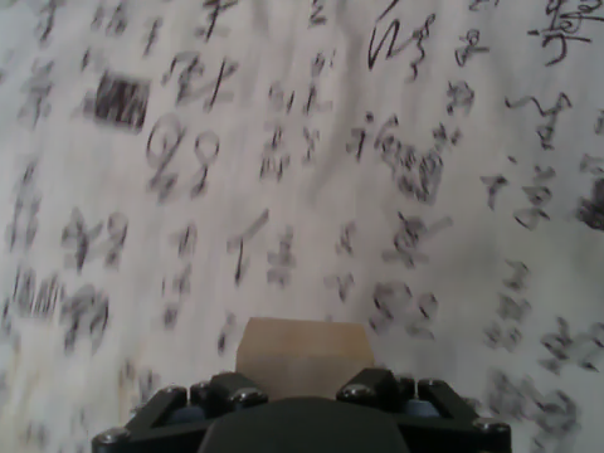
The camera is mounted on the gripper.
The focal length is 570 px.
The depth of point (x=170, y=171) is 0.345 m.
From the lens, point (x=79, y=55) is about 0.336 m away.
The z-distance from the camera to point (x=341, y=28) is 0.331 m.
Relative to the camera, point (x=305, y=196) sits at a depth of 0.345 m.
The distance from point (x=575, y=368) to point (x=63, y=225) is 0.329 m.
